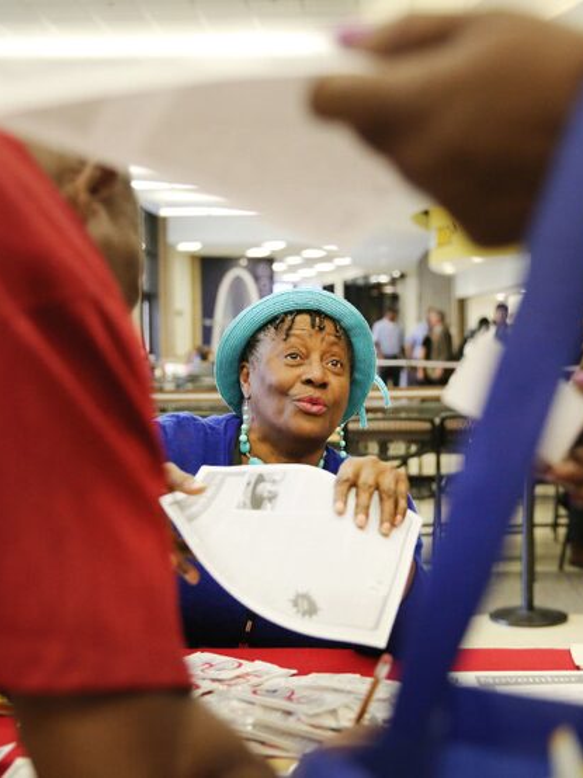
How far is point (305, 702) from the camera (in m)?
1.203
